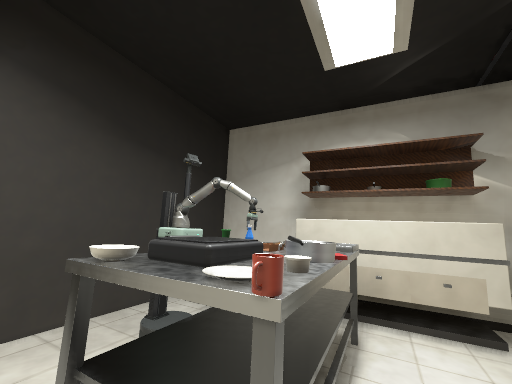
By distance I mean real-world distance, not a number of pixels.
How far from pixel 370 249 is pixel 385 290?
1.476 feet

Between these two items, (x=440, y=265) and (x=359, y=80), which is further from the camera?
(x=359, y=80)

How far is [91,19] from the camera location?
240.8cm

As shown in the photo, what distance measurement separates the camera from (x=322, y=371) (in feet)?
5.762

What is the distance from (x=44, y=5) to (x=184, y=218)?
239.5 centimetres

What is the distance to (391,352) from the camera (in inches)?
82.37

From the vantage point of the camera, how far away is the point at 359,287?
9.034ft

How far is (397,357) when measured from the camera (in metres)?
2.011

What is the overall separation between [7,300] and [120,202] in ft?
4.051

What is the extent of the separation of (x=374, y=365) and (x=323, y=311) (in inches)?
27.21

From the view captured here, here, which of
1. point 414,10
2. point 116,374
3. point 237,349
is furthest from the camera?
point 414,10

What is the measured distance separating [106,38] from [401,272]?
4.113 meters

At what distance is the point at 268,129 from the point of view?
453.2 centimetres

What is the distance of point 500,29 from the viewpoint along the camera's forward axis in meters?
2.297

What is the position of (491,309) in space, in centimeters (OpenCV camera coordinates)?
(271.8, 135.6, 277.2)

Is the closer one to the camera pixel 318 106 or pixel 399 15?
pixel 399 15

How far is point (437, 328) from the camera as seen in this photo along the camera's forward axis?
96.71 inches

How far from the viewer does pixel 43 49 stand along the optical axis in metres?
2.218

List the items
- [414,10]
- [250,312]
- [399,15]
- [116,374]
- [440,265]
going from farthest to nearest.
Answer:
[440,265] > [414,10] > [399,15] > [116,374] > [250,312]

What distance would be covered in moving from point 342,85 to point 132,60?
8.989ft

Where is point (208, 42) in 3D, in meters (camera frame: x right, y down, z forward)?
(-0.521, -1.639, 2.634)

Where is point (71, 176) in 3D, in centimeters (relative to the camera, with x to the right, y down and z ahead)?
(-183.5, -15.4, 239.0)

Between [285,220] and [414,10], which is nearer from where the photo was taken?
[414,10]
